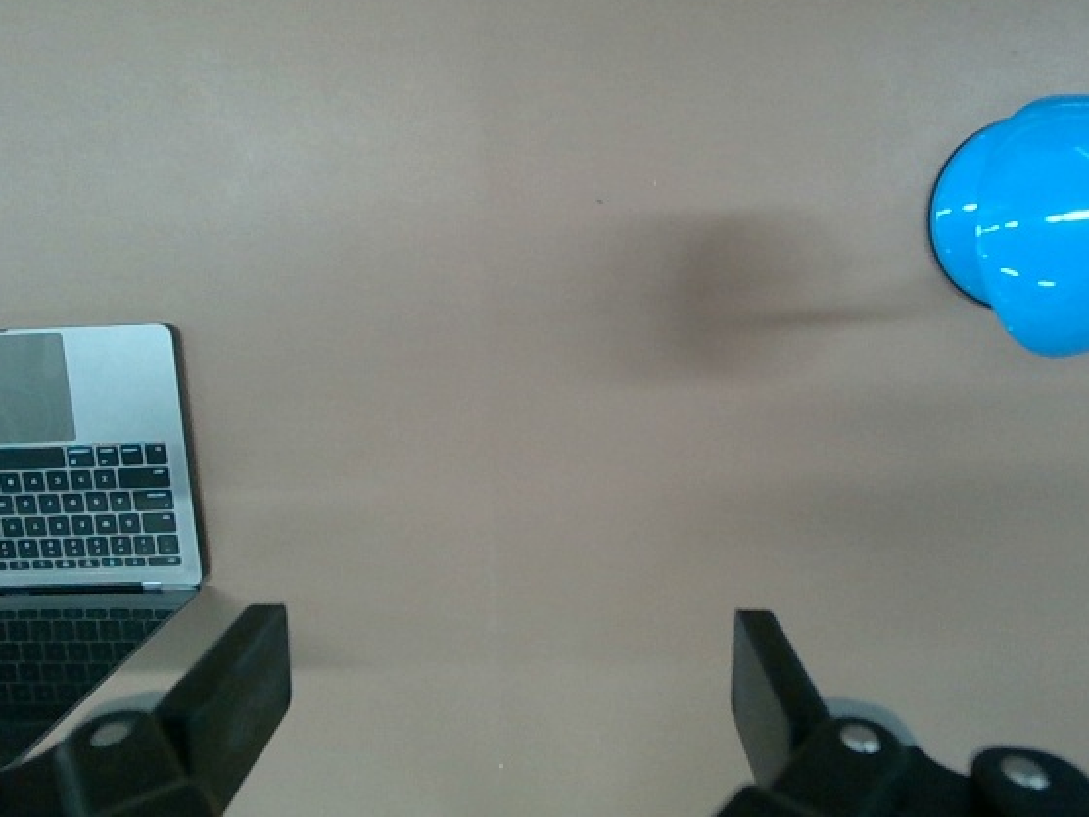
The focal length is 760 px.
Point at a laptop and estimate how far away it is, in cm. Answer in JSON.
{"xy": [67, 528], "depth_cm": 59.5}
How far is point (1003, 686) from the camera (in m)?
0.608
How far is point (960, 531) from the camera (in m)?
0.590
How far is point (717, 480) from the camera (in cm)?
58.8
